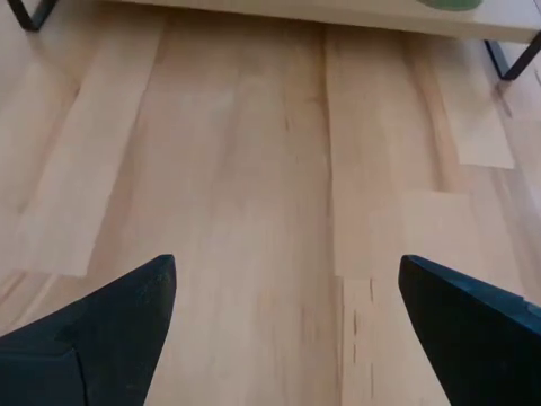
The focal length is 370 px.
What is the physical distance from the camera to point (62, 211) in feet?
0.70

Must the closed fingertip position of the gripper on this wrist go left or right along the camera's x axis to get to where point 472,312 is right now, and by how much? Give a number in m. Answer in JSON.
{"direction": "right", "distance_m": 0.036}

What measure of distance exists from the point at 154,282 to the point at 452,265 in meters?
0.19

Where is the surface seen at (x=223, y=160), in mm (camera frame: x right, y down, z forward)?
(-31, -28, 244)

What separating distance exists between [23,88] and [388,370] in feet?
0.99

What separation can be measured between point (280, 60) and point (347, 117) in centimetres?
7.7

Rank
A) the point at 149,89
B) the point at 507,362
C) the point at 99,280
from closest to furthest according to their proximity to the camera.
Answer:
the point at 507,362
the point at 99,280
the point at 149,89

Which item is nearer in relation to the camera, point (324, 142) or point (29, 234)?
point (29, 234)

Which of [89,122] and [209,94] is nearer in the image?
[89,122]

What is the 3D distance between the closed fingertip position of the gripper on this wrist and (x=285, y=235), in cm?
11.2

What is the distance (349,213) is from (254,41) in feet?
0.57

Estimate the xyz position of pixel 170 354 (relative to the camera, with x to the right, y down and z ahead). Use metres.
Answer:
(-0.050, 0.076, 0.181)

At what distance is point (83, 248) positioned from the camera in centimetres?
20.4

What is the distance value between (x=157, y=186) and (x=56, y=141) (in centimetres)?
7.8

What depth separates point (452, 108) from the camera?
0.29 meters

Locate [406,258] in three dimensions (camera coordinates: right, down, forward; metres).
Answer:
(0.039, 0.016, 0.107)

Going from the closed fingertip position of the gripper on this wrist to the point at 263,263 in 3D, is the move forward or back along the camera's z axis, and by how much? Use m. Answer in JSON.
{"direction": "forward", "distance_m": 0.101}

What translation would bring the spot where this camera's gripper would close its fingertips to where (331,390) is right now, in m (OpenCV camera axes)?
(0.023, 0.074, 0.071)

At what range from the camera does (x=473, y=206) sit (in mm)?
245

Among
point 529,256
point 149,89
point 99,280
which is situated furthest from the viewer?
point 149,89

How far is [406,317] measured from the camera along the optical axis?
203mm

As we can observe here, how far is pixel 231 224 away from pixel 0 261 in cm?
12.9

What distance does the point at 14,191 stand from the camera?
21.7 centimetres

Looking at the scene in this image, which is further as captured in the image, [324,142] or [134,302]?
[324,142]

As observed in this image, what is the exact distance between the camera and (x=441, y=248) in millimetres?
227

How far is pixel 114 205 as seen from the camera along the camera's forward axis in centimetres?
21.9

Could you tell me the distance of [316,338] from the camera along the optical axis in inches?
7.57
